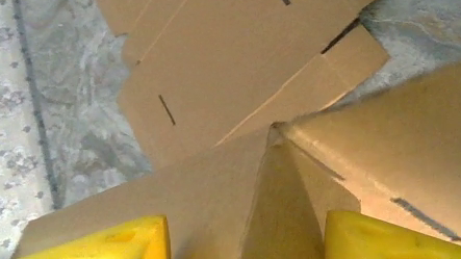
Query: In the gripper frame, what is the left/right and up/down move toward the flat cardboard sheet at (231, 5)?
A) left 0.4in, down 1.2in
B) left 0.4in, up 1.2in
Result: A
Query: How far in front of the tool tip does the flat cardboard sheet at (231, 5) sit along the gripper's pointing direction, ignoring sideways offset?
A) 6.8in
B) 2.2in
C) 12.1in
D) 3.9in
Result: C
